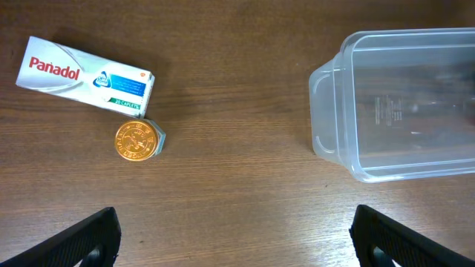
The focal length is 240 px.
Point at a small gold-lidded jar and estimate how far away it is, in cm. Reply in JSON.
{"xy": [139, 140], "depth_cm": 22.6}
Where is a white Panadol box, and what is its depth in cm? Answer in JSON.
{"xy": [64, 73], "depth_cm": 23.9}
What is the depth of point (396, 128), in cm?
32.1
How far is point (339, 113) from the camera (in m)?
0.22
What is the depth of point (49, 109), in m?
0.27
